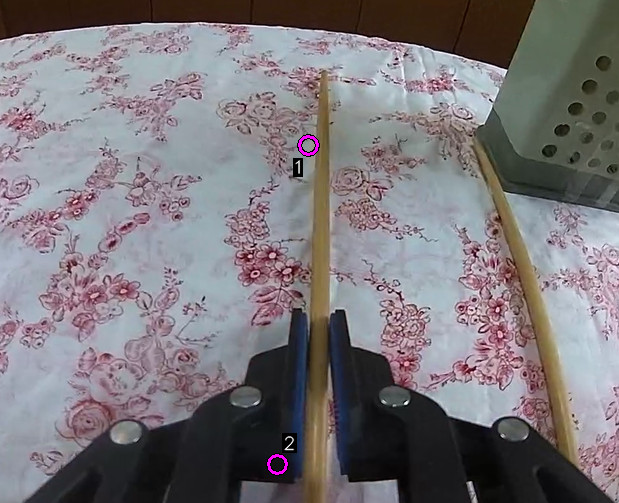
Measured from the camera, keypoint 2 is 0.063 m away.
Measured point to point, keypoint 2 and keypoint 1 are 0.159 m apart.
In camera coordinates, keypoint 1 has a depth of 0.192 m.
